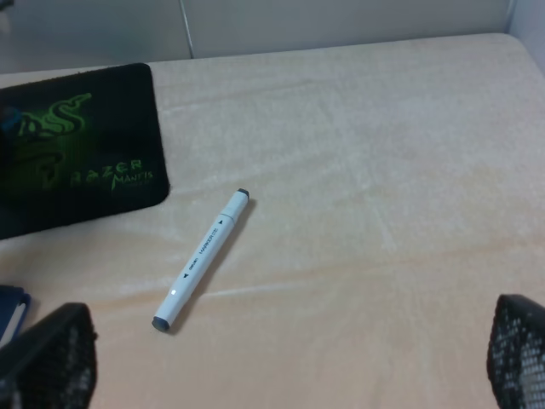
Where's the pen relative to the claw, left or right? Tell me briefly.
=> Left for the pen.
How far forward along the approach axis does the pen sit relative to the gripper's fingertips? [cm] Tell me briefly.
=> Close to 25.1 cm.
